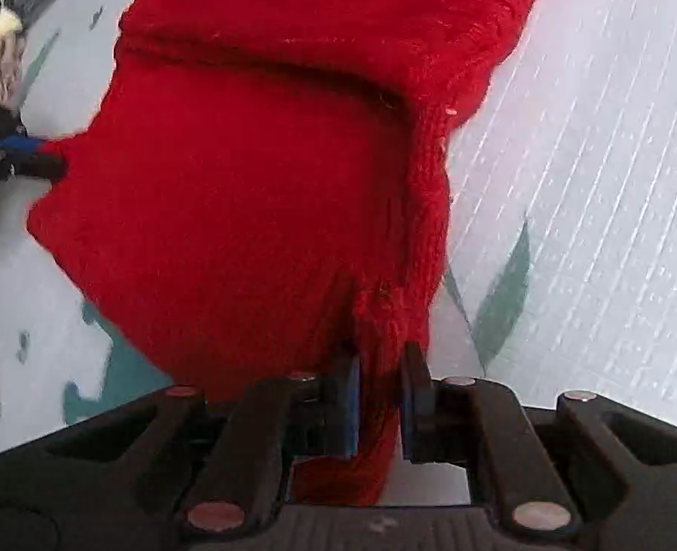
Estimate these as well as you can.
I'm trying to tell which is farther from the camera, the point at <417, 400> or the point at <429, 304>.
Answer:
The point at <429, 304>.
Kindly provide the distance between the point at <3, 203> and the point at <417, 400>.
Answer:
~51.5 centimetres.
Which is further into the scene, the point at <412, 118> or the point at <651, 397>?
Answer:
The point at <412, 118>.
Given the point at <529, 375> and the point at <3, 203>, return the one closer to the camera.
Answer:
The point at <529, 375>.
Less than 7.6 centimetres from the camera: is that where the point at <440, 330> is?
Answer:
No.
